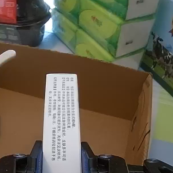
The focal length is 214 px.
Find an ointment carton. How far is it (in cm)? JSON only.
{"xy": [61, 135], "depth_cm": 13.2}
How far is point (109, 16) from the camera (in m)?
0.360
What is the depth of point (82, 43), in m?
0.480
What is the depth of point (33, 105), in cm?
43.2
